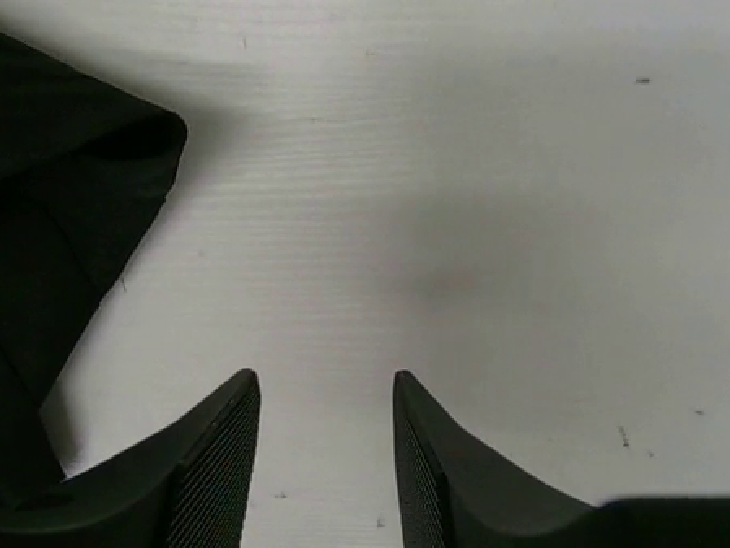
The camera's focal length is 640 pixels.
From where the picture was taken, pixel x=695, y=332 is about 24.5 centimetres away.
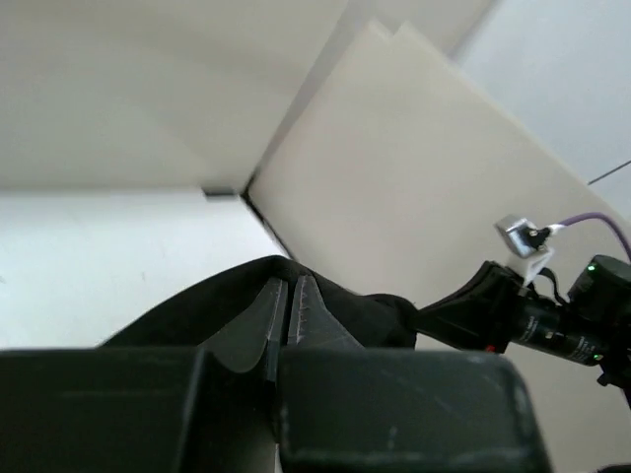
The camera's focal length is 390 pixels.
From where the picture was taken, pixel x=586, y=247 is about 69.9 centimetres away.
